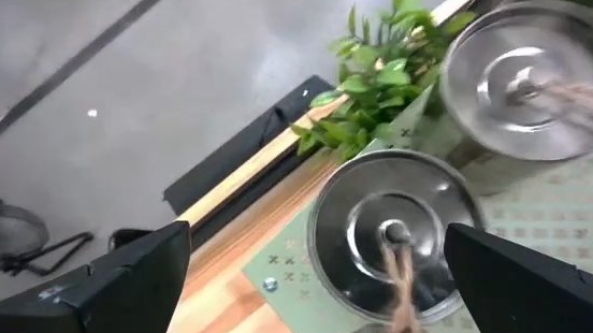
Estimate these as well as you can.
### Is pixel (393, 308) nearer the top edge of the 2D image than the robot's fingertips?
No.

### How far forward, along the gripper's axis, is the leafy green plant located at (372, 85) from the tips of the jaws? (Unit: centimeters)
Around 17.4cm to go.

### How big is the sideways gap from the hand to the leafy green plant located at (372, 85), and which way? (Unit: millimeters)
For the leafy green plant located at (372, 85): 53mm right.

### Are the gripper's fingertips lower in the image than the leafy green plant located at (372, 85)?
Yes.

